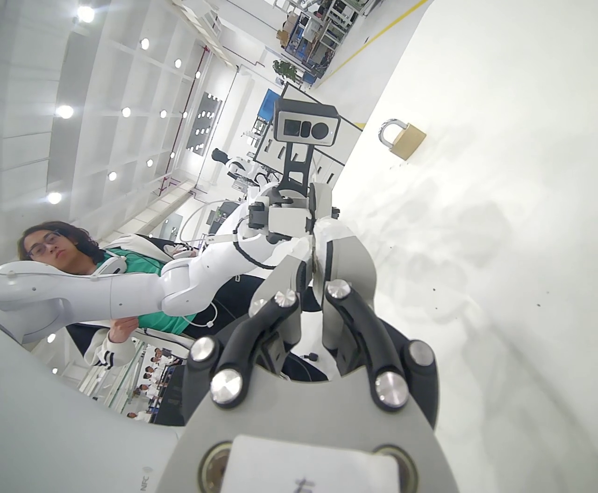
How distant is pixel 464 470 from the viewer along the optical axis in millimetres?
147

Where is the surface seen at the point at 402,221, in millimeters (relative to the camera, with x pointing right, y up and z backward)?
(131, 23, -302)

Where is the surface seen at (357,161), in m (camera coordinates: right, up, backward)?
(0.118, 0.173, -0.505)

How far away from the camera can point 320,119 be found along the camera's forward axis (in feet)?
0.730

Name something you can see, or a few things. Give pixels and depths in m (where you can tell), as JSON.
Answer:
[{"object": "brass padlock", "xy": [406, 139], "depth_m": 0.323}, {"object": "key", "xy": [317, 270]}]

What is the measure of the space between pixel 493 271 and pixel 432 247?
0.225 ft

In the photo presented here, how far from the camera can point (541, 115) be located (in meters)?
0.181

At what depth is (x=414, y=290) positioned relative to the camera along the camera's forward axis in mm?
247

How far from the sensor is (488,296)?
17.7cm

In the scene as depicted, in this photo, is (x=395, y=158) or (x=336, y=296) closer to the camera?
(x=336, y=296)

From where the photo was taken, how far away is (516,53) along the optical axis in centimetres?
22.0

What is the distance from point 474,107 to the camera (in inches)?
9.99

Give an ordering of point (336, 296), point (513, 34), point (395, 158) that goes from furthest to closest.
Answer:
point (395, 158)
point (513, 34)
point (336, 296)

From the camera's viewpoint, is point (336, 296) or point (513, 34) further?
point (513, 34)

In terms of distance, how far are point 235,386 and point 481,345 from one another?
0.193 m

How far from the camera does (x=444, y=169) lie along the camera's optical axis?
0.266 m

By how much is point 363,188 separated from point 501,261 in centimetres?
28.5

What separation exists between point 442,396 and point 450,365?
0.026 metres
